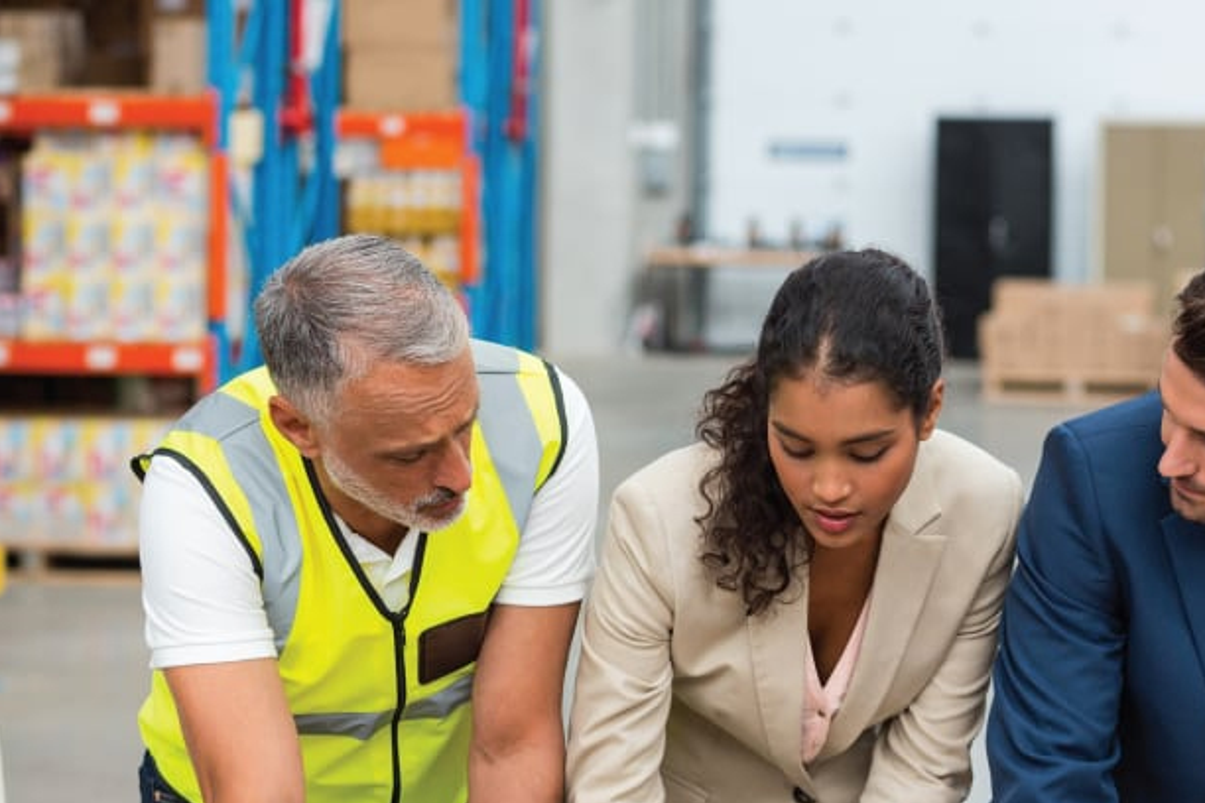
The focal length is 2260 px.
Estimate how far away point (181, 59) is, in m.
8.164
